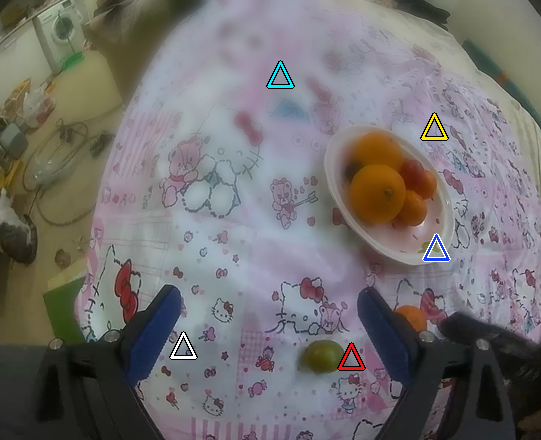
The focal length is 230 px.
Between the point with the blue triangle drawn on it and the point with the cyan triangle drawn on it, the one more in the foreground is the point with the blue triangle drawn on it.
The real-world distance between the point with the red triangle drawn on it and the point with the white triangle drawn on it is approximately fifteen centimetres.
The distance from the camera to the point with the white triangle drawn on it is fifteen centimetres.
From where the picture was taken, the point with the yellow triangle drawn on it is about thirty-four centimetres away.
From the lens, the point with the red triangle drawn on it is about seventeen centimetres away.
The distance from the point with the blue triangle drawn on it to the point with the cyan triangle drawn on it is thirty-three centimetres.
